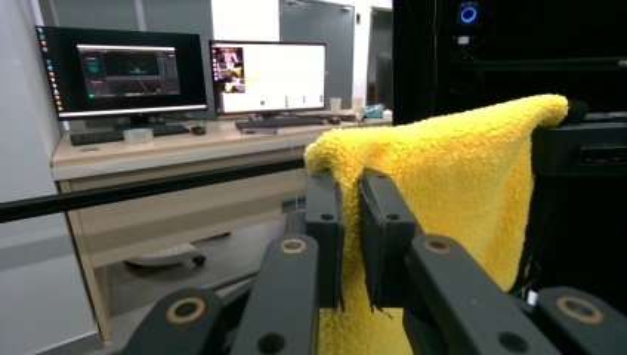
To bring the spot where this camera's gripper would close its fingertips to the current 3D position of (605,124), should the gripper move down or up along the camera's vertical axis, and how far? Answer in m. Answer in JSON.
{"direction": "up", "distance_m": 0.032}

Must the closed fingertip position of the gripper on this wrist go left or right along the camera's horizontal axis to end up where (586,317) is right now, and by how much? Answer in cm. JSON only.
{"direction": "right", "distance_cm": 3.5}

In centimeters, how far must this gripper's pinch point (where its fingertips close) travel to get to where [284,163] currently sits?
98.7

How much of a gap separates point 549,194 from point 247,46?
159.9cm

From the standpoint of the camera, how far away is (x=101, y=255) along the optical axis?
1170 millimetres

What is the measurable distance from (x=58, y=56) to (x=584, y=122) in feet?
5.35

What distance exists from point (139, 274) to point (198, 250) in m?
0.32

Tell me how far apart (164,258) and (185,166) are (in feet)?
2.19

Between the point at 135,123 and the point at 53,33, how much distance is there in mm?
443

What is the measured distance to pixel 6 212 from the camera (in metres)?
0.73

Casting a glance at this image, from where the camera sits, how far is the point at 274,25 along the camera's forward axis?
180.56 inches

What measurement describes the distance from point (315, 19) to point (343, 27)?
543 millimetres

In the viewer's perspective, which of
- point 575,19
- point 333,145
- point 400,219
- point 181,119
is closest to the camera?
point 400,219

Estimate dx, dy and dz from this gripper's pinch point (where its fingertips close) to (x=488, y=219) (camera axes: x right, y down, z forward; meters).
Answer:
(0.071, 0.012, 0.034)

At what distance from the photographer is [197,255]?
170.3 centimetres

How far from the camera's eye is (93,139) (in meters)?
1.22

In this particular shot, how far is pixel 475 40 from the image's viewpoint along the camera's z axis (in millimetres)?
1295

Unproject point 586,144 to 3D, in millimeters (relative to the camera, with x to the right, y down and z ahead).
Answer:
(125, -15, 146)

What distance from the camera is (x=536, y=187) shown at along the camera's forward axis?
0.17 meters

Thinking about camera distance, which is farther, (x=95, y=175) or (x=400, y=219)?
(x=95, y=175)

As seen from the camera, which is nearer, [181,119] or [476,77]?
[476,77]

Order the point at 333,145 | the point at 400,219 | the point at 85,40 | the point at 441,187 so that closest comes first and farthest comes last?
the point at 400,219 → the point at 333,145 → the point at 441,187 → the point at 85,40

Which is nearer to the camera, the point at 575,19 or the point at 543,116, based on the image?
the point at 543,116

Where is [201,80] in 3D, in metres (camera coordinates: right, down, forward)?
(-0.542, -0.469, 1.547)

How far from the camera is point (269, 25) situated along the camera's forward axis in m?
4.55

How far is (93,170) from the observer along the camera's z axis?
41.21 inches

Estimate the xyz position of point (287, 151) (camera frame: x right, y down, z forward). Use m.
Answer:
(-0.117, -0.116, 1.426)
